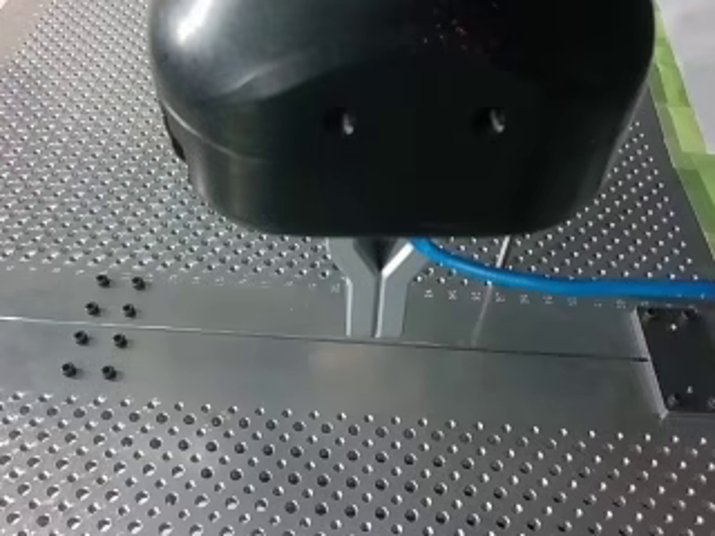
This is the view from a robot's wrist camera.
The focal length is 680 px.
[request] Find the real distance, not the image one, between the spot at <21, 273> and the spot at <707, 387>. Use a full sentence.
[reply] In the real scene, the spot at <21, 273> and the spot at <707, 387> are separated by 56.0cm, point to point.
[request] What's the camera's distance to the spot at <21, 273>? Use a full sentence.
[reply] The picture puts the spot at <21, 273> at a depth of 56.9cm.
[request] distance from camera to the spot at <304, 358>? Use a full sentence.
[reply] Judging by eye, the spot at <304, 358> is 52.8cm from the camera.
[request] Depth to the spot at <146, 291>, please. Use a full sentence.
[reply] Judging by eye, the spot at <146, 291> is 56.4cm from the camera.
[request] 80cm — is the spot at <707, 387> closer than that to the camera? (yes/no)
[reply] yes
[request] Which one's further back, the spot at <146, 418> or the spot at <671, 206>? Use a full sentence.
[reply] Given the spot at <146, 418> and the spot at <671, 206>, the farther one from the lens is the spot at <671, 206>.
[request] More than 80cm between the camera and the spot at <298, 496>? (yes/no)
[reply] no
